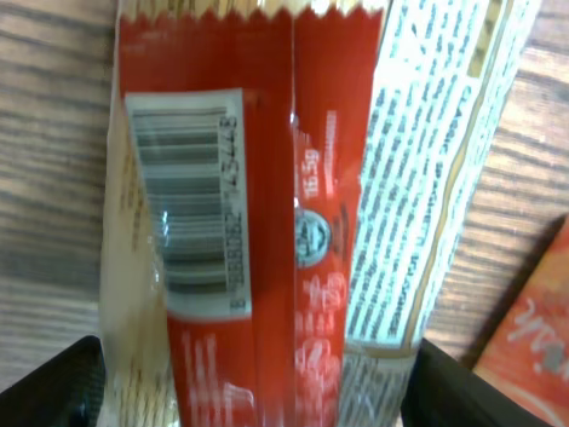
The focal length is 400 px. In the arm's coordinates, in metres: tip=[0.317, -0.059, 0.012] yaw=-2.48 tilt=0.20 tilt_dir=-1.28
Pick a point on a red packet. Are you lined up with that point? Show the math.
Red packet: pixel (555, 362)
Going straight down, the gripper lands at: (241, 357)
Error right in the image ≈ 0.079 m
Error up in the image ≈ -0.002 m
Image right, in the arm's axes = (cos(yaw), sin(yaw)) = (cos(-2.48), sin(-2.48)) = (-0.789, -0.614)
Image up, in the arm's axes = (-sin(yaw), cos(yaw)) = (0.614, -0.789)
Move = error right * image right + error up * image up = 0.079 * (-0.789, -0.614) + (-0.002) * (0.614, -0.789) = (-0.064, -0.047) m
Target = tip + move = (0.317, -0.059) + (-0.064, -0.047) = (0.253, -0.106) m
Distance to move = sqrt((-0.064)^2 + (-0.047)^2) = 0.079 m
Lined up (within 0.02 m)? 0.079 >= 0.02, so no
